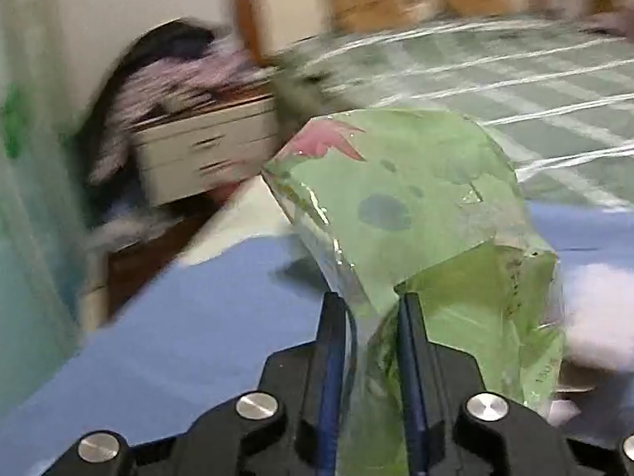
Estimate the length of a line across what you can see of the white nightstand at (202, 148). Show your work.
Physical size: about 64.5 cm
Edges: (140, 172), (275, 122)
Apparent size = sqrt((275 - 140)^2 + (172 - 122)^2) = 144 px
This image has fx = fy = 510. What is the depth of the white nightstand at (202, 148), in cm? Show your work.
Depth = focal length * physical size / apparent size = 510 * 64.5 / 144 = 228.4 cm
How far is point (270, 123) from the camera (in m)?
2.23
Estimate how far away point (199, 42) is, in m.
2.10
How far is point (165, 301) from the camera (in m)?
0.48
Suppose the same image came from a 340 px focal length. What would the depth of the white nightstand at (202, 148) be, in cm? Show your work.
Depth = focal length * physical size / apparent size = 340 * 64.5 / 144 = 152.3 cm
